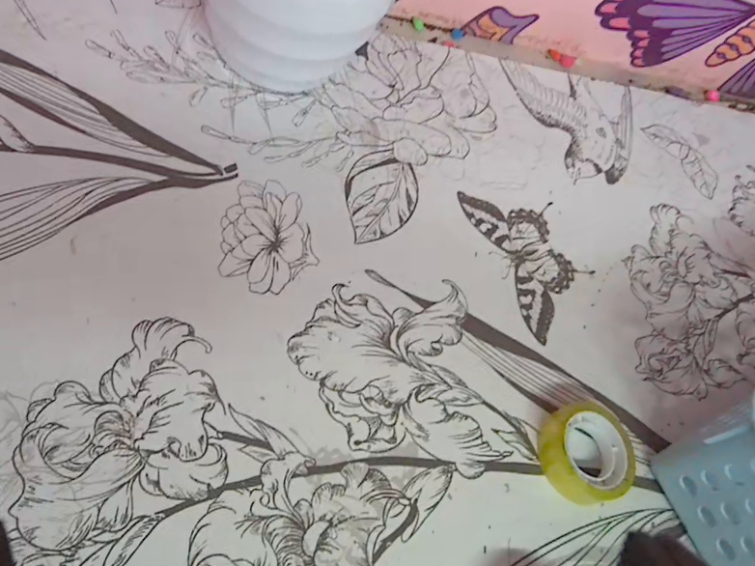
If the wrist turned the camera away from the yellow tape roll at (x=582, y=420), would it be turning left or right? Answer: left
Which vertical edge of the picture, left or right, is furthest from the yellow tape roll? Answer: left
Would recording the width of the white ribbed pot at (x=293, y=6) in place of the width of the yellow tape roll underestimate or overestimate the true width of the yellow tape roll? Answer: overestimate
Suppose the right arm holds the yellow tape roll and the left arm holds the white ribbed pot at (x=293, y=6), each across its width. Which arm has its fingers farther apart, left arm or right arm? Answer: left arm
